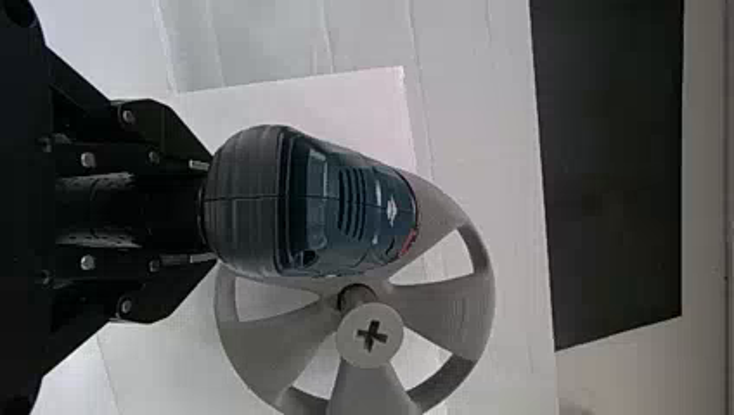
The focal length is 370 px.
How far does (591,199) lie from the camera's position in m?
1.237

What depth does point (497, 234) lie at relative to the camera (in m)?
1.126

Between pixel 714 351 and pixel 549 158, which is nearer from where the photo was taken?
pixel 549 158

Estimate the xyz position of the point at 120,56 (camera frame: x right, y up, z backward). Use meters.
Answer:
(-0.426, 0.267, -0.641)

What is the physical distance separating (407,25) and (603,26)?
2.081ft

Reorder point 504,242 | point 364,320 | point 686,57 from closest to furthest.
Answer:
point 364,320, point 504,242, point 686,57

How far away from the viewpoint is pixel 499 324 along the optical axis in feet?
3.840

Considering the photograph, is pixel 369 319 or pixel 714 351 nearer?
pixel 369 319

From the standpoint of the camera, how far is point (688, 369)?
145.1 cm

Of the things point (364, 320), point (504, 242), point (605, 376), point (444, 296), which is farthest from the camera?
point (605, 376)

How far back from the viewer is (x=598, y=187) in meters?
1.235

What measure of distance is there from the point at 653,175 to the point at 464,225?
1.276 metres

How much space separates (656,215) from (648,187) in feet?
0.367

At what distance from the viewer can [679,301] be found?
138.8 centimetres

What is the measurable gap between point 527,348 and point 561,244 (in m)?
0.359

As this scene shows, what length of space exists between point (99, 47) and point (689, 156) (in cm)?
169.9

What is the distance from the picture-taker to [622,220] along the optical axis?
127.8cm

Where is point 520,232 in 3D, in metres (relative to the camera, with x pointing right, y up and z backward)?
(0.472, -0.069, -1.141)

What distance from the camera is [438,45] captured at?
104.1 centimetres

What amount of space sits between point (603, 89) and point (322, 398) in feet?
4.102

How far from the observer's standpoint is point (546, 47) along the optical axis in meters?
1.114

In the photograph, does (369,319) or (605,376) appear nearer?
(369,319)

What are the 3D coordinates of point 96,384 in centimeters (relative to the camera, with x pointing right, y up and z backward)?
(-30.2, -19.6, -41.5)
